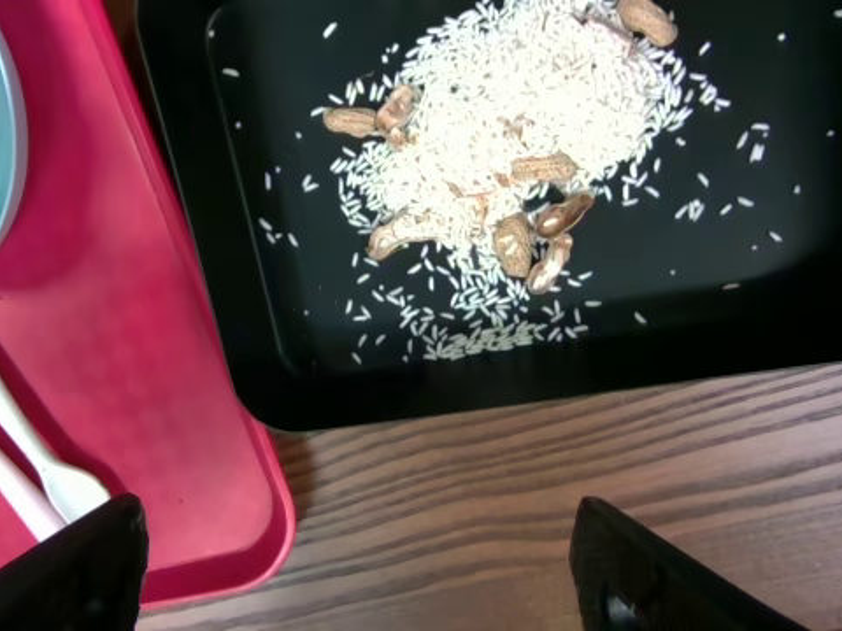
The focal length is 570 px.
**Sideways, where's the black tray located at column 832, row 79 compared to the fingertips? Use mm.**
right by 174 millimeters

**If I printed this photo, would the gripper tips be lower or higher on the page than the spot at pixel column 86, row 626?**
higher

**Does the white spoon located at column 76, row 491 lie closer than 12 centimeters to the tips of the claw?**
no

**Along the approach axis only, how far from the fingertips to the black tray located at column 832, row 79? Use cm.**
approximately 15 centimeters

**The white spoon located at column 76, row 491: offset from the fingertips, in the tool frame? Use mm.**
left by 147 millimeters / down by 135 millimeters / forward by 156 millimeters

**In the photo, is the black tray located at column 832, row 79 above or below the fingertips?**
above

